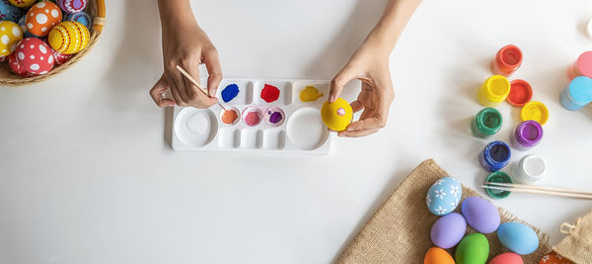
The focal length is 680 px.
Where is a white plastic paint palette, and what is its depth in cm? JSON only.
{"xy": [264, 132], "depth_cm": 96.0}
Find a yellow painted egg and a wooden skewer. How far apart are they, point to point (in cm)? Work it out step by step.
Yellow painted egg: pixel (69, 38), depth: about 92.3 cm
Wooden skewer: pixel (195, 83), depth: about 86.1 cm
Gap across the image: about 19.2 cm
Depth gap = 92.3 - 86.1 = 6.2 cm
Straight-line distance = sqrt(gap across the image^2 + depth gap^2) = sqrt(19.2^2 + 6.2^2) = 20.2 cm
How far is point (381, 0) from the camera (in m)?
0.990
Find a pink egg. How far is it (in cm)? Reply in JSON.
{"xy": [35, 55], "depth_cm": 91.5}
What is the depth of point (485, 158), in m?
0.934
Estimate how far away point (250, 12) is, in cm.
99.7
